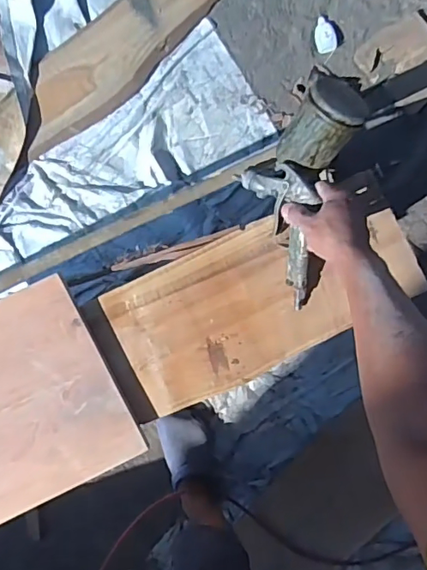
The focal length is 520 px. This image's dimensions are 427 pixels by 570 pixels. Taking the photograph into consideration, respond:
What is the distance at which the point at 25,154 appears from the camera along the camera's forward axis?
1.109m

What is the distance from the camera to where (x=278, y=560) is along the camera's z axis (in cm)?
125.3

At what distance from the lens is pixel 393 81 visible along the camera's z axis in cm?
118.8

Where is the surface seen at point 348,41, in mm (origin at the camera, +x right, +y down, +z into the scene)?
(307, -554, 1183)

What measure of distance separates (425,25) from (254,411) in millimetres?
966

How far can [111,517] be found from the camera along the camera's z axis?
118.1 cm

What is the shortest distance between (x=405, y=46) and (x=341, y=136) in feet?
2.279

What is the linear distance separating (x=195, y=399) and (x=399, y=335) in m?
0.381

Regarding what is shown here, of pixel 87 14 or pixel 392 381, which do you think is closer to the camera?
pixel 392 381

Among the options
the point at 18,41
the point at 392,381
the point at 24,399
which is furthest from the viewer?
the point at 18,41

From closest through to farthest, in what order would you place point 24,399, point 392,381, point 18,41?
1. point 392,381
2. point 24,399
3. point 18,41

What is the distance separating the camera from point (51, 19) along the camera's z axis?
43.25 inches

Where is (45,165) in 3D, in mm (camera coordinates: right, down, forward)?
(-368, -264, 1124)

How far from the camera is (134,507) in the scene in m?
1.182

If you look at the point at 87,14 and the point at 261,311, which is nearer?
the point at 261,311

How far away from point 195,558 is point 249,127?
86.7 cm

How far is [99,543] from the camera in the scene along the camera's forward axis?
1.170 m

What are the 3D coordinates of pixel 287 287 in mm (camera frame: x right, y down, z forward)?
(107, 4, 753)

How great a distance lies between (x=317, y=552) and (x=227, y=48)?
3.905 ft

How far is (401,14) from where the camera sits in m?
1.181

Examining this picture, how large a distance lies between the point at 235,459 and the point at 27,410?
2.072ft

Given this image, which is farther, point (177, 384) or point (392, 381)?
point (177, 384)

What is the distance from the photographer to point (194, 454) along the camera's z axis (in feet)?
3.713
